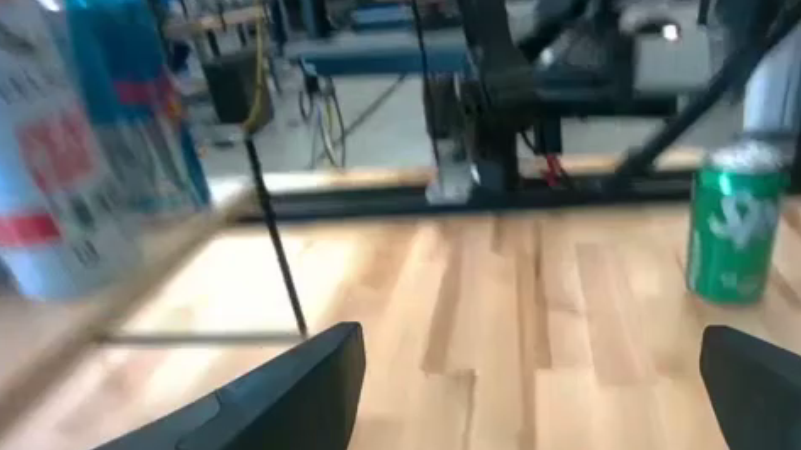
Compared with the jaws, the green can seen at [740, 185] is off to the right.
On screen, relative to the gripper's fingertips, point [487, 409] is lower.
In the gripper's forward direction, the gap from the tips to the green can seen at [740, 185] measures 11.7 inches.
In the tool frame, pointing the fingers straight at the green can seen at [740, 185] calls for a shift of 6.9 inches to the right and 1.4 inches down.
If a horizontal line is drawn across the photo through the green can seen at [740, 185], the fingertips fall below it.
